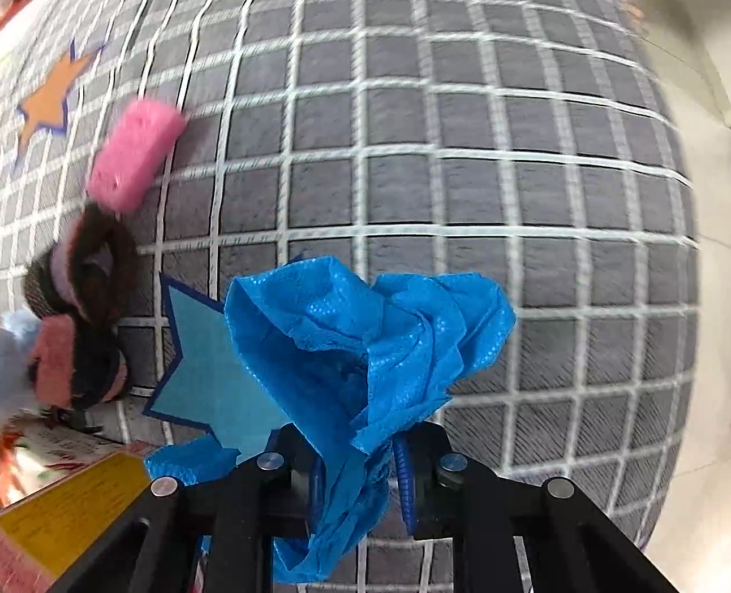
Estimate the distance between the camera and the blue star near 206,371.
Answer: I'd say 6.8 inches.
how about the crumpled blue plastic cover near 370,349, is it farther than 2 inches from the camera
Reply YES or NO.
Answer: YES.
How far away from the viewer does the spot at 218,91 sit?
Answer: 6.8 inches.
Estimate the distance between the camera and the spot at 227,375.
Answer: It's roughly 6.7 inches from the lens.
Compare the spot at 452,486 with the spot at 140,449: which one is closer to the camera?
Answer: The spot at 452,486 is nearer.
